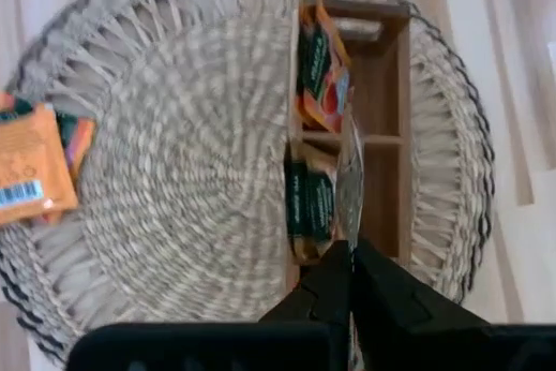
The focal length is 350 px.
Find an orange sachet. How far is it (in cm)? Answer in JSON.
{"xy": [24, 186], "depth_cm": 22.3}
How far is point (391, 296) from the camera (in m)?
0.069
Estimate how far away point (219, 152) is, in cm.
25.2
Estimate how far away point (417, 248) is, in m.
0.267
